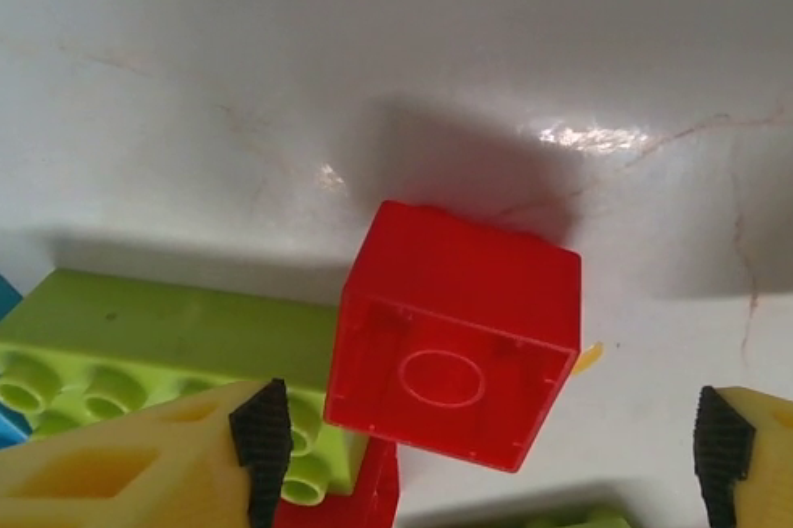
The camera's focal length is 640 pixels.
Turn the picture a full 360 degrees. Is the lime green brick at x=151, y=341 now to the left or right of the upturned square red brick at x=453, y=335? Left.
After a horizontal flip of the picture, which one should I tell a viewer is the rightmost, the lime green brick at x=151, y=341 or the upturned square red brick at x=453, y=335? The lime green brick.
